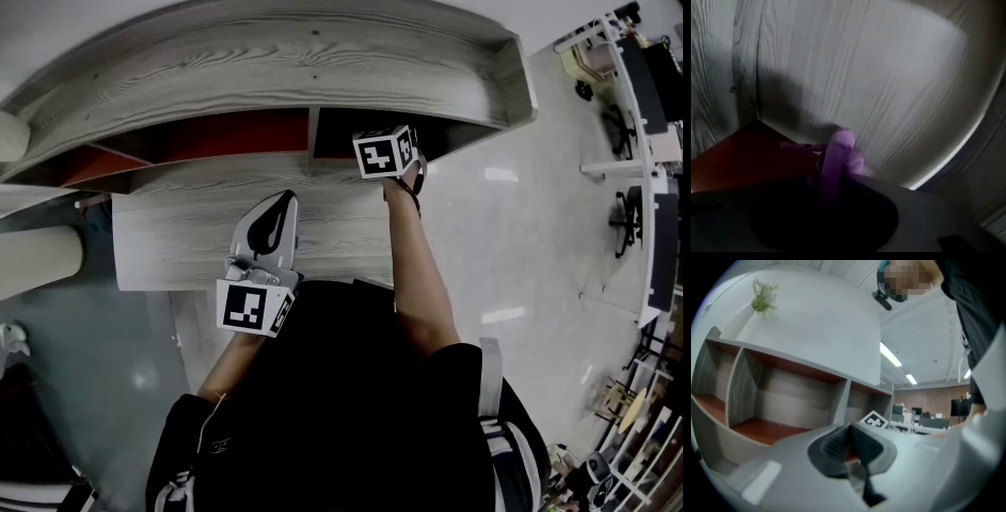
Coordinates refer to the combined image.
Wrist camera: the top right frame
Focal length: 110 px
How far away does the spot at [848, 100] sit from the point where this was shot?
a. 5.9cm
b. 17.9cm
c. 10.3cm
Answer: c. 10.3cm
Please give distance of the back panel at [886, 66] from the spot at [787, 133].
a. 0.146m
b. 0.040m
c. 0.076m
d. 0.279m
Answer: a. 0.146m
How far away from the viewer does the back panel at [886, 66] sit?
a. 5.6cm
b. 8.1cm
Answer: b. 8.1cm
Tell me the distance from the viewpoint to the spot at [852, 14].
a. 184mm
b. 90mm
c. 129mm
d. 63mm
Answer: d. 63mm
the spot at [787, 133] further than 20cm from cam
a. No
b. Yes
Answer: a. No
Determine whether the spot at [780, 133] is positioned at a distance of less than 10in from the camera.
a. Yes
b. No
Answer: a. Yes
